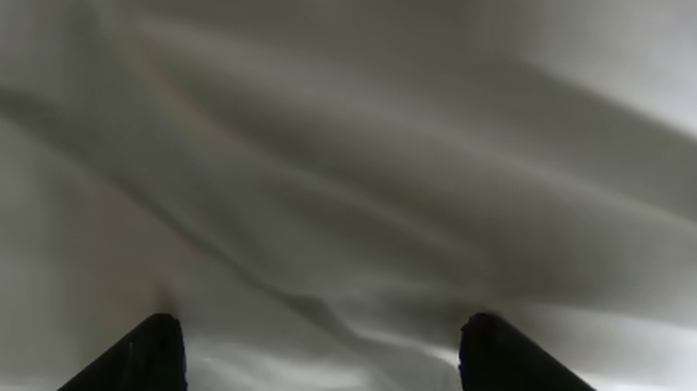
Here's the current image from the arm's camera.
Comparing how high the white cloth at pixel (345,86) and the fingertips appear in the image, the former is higher.
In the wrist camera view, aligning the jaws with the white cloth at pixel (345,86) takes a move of 0.4 cm to the right and 3.9 cm up.
